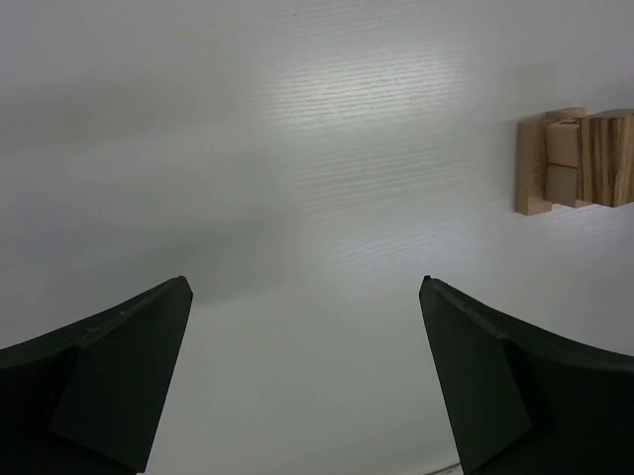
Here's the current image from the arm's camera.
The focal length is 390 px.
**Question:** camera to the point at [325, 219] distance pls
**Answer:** 28.9 cm

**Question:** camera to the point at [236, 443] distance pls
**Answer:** 33.2 cm

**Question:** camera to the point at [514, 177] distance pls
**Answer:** 31.7 cm

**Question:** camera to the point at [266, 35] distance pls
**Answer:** 24.2 cm

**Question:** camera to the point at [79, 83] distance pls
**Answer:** 22.6 cm

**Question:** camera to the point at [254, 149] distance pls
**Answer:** 26.1 cm

